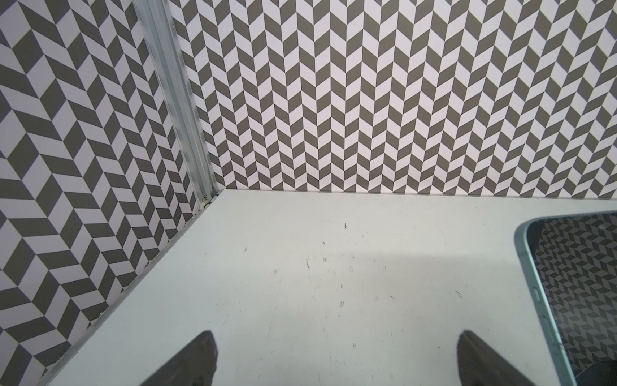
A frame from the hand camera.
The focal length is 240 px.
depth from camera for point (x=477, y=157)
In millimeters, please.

426

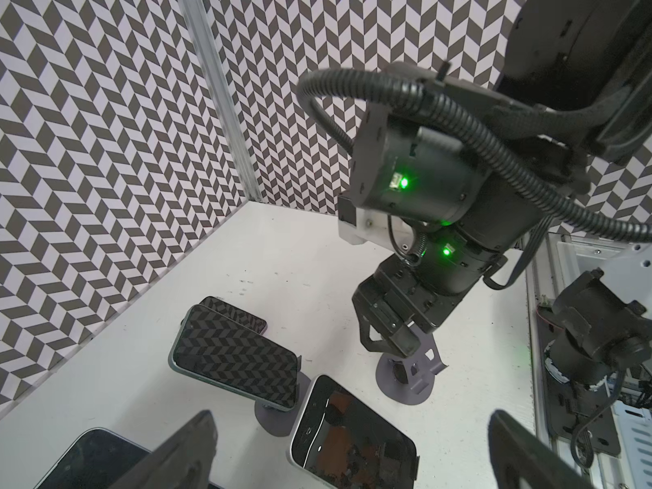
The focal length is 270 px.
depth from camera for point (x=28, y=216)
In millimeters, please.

448

